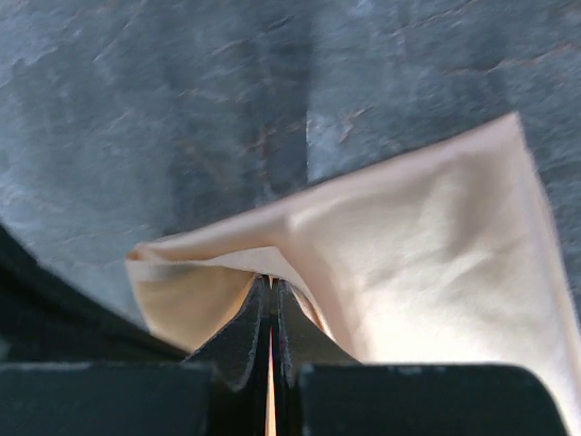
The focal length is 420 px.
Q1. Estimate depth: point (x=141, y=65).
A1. Approximately 6.4 in.

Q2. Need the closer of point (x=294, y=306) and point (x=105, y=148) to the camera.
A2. Point (x=294, y=306).

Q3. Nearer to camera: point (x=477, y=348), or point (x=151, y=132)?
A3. Point (x=477, y=348).

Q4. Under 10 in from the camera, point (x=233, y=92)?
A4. Yes.

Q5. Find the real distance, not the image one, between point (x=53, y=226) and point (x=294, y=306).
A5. Approximately 6.2 in.

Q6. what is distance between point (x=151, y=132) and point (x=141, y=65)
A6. Approximately 1.0 in.

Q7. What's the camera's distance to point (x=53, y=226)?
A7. Approximately 8.3 in.

